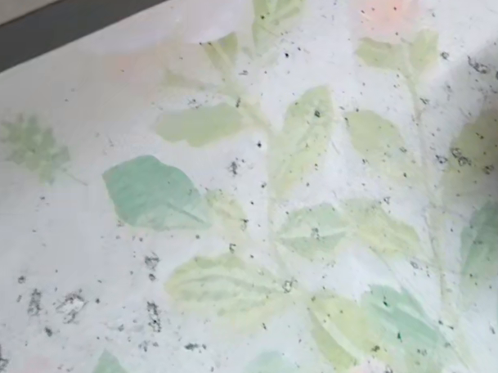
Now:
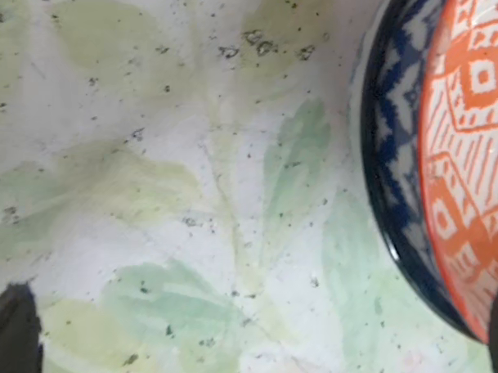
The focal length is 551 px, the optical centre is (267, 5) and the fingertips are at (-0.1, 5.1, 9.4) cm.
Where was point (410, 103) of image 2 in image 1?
out of view
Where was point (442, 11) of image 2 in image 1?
out of view
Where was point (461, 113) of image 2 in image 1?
out of view
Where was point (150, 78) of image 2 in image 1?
[395, 166]
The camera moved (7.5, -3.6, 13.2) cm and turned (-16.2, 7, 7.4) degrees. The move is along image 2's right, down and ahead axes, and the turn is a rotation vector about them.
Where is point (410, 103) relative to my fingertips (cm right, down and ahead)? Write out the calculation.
Match in image 1: out of view, so can't triangulate
Estimated depth ≈ 12.6 cm
Right of the camera = (x - centre x) · depth / focal length = (410 - 267) · 12.6 / 551 = 3.3 cm
Down from the camera = (y - centre y) · depth / focal length = (103 - 5) · 12.6 / 551 = 2.2 cm
Offset = (right, down, depth) - fingertips = (3.3, 2.2, 12.6) - (-0.1, 5.1, 9.4) = (3.4, -2.9, 3.2) cm
Would closing now pinch that exact spot? no
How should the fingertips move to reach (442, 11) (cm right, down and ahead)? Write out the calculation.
Match in image 1: out of view, so can't triangulate
Estimated depth ≈ 12.5 cm
Right of the camera = (x - centre x) · depth / focal length = (442 - 267) · 12.5 / 551 = 4.0 cm
Down from the camera = (y - centre y) · depth / focal length = (11 - 5) · 12.5 / 551 = 0.1 cm
Offset = (right, down, depth) - fingertips = (4.0, 0.1, 12.5) - (-0.1, 5.1, 9.4) = (4.1, -5.0, 3.1) cm
Would closing now pinch that exact spot? no
